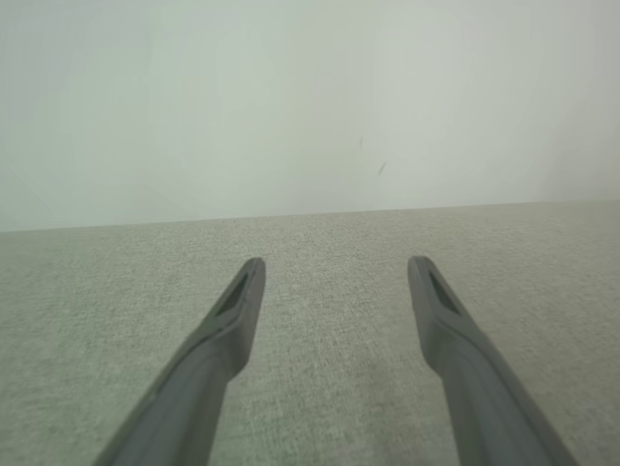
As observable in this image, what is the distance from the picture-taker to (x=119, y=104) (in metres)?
0.39

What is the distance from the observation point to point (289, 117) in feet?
1.45

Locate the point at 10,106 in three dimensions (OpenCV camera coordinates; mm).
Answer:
(-301, -127, 371)

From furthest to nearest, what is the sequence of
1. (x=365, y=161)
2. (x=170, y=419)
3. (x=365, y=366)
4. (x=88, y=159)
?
(x=365, y=161) > (x=88, y=159) > (x=365, y=366) > (x=170, y=419)

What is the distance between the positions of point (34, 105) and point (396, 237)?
1.366 feet

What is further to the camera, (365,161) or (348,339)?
(365,161)

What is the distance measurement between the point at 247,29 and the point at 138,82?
0.420 feet

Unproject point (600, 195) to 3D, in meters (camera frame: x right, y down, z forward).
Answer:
(0.558, -0.073, 0.634)

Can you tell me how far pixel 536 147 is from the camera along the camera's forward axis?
553 mm

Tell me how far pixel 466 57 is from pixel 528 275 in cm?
29.9

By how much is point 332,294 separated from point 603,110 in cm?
58.5

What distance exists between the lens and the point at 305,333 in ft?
0.89

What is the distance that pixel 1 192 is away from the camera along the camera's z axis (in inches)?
15.75

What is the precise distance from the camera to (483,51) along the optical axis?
1.529ft

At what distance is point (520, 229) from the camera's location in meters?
0.47

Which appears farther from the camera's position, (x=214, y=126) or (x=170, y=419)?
(x=214, y=126)

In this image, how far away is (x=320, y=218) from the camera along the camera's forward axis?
0.49 m

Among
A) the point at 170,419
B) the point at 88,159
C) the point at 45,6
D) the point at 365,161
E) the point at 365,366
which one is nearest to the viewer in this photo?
the point at 170,419

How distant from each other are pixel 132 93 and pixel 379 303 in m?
0.34

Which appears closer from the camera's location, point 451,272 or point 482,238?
point 451,272

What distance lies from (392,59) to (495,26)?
5.95 inches

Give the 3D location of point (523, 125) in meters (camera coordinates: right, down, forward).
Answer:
(0.331, -0.167, 0.529)

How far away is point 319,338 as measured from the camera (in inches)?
10.51
